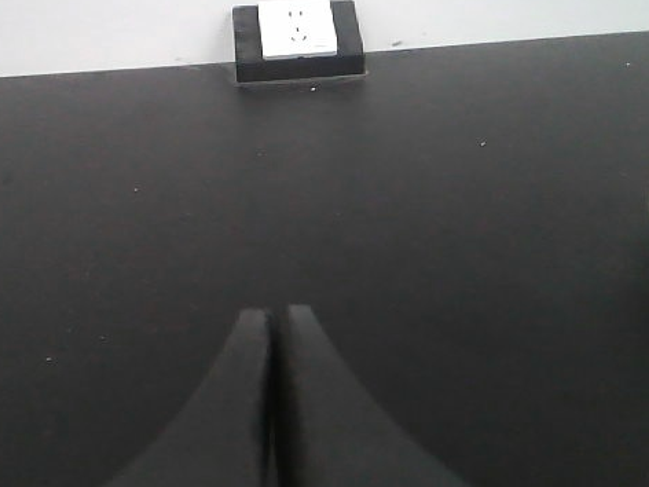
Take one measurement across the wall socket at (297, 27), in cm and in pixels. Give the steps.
True size ≈ 8.5 cm
Edge pixels: (260, 30), (334, 25)
Size in the image = √((334 − 260)² + (30 − 25)²) = 74 px
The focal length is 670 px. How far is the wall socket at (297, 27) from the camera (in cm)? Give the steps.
Depth = focal length × true size ÷ size in the image = 670 × 8.5 ÷ 74 = 77.0 cm
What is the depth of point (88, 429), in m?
0.31
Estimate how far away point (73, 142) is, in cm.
63.0
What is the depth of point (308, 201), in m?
0.50
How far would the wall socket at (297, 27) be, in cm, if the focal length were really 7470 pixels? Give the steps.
Depth = focal length × true size ÷ size in the image = 7470 × 8.5 ÷ 74 = 858.0 cm
